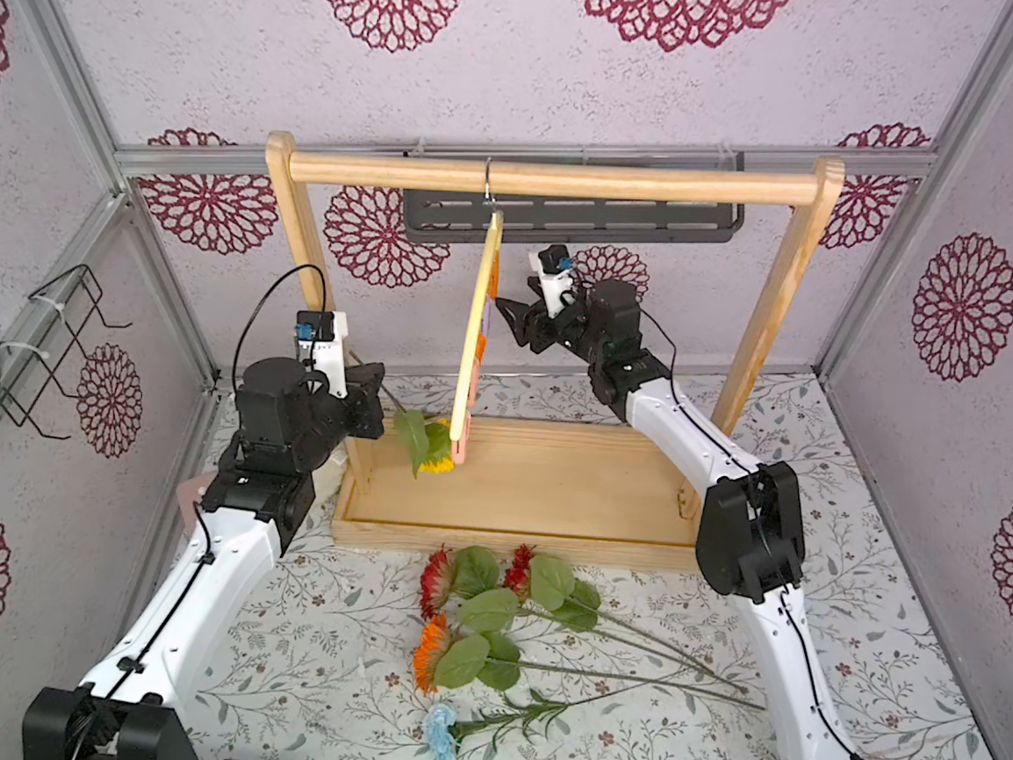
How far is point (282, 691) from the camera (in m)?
0.865
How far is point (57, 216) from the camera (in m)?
0.853
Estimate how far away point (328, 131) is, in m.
0.929
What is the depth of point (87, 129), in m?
0.887
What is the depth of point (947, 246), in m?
0.962
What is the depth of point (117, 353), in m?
0.994
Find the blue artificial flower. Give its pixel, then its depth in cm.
(441, 730), 78.7 cm
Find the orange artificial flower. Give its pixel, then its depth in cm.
(443, 658), 81.9 cm
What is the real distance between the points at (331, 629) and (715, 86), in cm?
91.5
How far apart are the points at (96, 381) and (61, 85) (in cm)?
38.6
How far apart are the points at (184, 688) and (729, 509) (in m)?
0.494
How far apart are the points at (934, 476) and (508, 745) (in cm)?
75.6
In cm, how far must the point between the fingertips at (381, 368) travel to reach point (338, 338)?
11.2
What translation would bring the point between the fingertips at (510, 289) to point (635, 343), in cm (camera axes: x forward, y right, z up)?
-13.6, 15.4, -9.8
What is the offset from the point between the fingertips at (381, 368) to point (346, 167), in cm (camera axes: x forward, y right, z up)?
-16.2, -0.8, 17.9
